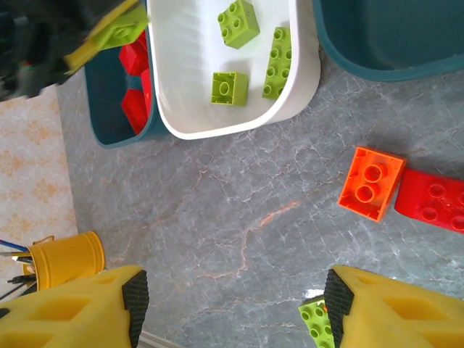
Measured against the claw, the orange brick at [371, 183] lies right.
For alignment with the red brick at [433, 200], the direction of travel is right.
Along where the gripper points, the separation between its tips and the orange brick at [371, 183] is 11 cm.
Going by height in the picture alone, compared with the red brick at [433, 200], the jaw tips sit lower.
